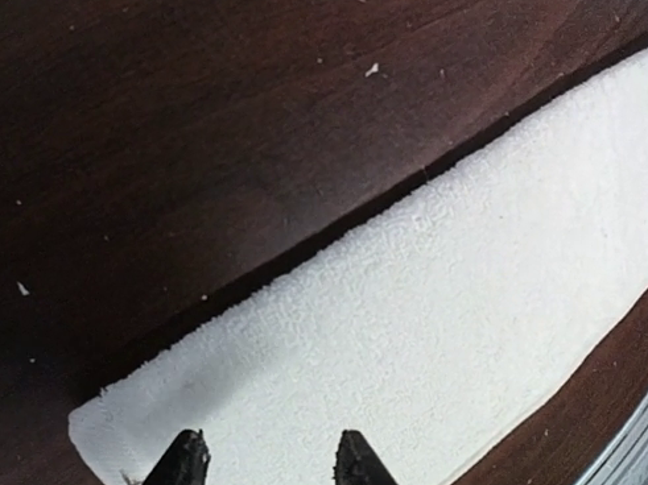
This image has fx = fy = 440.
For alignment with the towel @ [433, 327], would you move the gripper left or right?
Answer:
Right.
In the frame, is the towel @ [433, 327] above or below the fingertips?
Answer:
Above.
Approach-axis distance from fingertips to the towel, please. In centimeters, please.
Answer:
5.6 cm.
